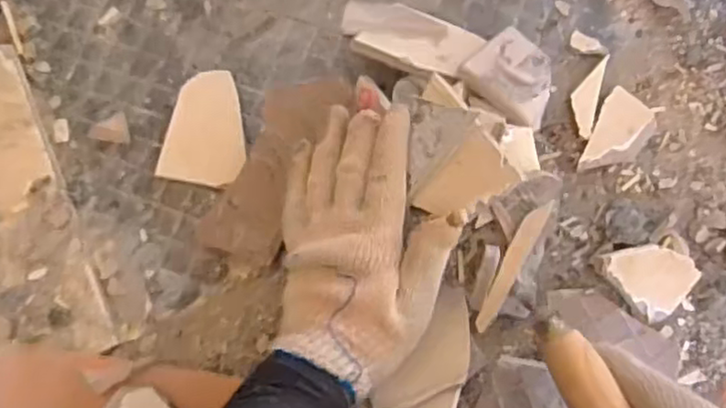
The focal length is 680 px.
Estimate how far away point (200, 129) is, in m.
0.537
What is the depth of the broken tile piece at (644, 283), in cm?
52.6
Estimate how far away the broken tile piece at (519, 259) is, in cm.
46.0
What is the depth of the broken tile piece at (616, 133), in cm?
55.6
